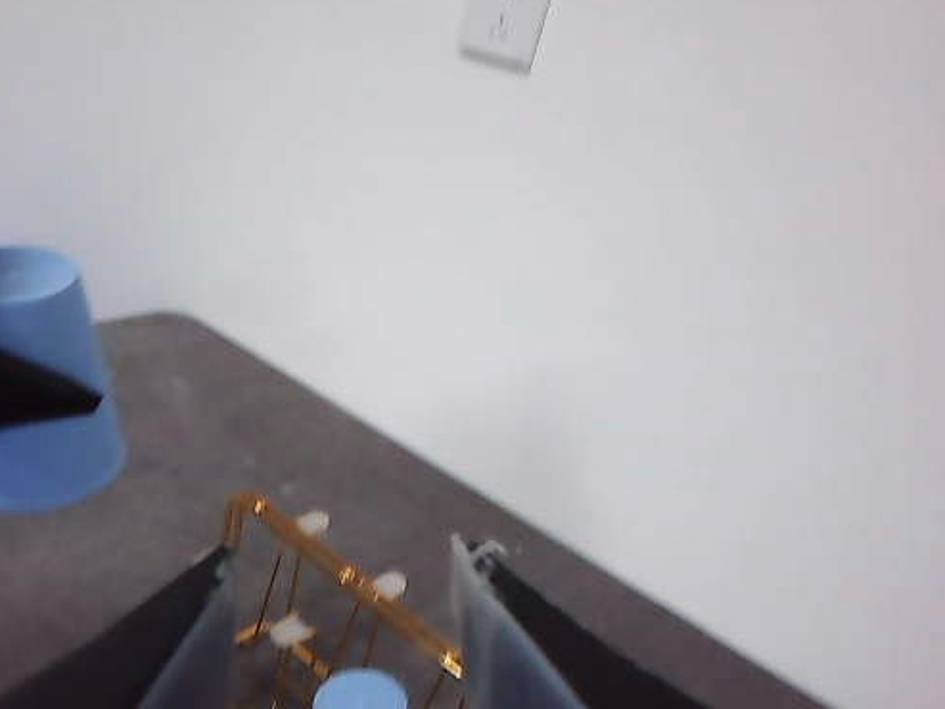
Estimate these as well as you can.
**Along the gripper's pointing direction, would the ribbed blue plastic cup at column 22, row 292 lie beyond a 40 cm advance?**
No.

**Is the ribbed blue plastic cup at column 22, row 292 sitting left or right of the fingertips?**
Left.

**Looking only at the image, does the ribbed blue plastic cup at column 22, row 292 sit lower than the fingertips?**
No.

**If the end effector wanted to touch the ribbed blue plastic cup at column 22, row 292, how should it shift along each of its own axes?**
Left 15.3 cm, down 2.4 cm and forward 26.8 cm.

